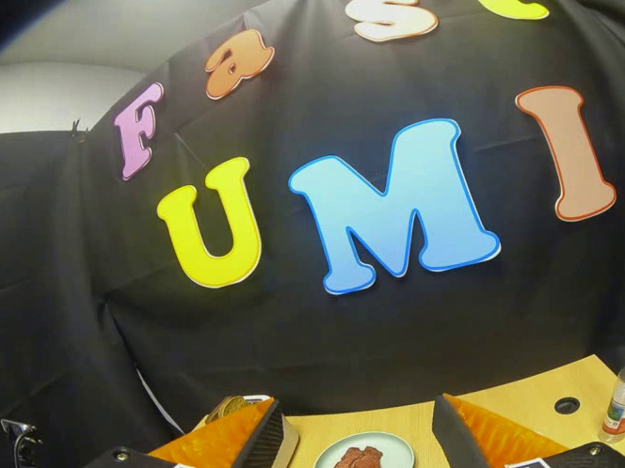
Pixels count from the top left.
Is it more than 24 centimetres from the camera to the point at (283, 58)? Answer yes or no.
yes
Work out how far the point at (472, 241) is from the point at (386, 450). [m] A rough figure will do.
Straight line: 0.49 metres.
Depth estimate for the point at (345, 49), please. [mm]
That's 552 millimetres.
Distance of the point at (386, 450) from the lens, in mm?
Close to 424 millimetres.
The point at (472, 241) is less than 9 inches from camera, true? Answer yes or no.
no
